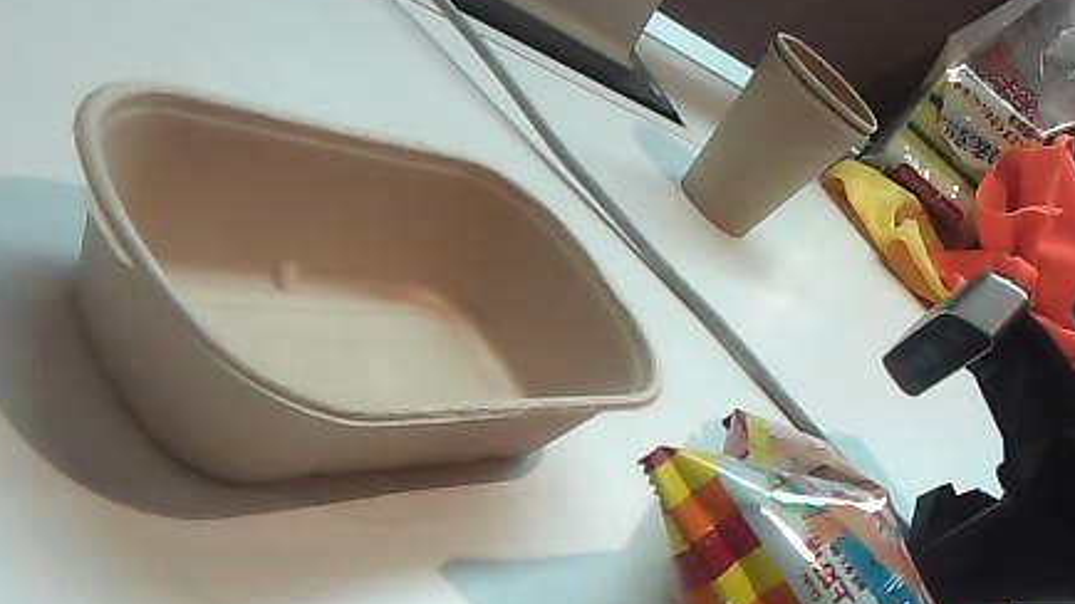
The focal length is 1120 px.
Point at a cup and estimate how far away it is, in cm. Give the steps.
Location: (771, 134)
Opposite edges: (700, 208), (836, 72)
Size in the image = √((836 − 700)² + (208 − 72)²) = 192 px
Actual size ≈ 11.5 cm
Depth = focal length × actual size ÷ size in the image = 1120 × 11.5 ÷ 192 = 67.1 cm
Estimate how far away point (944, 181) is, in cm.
93.6
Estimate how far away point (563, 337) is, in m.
0.39
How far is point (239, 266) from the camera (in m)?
0.34
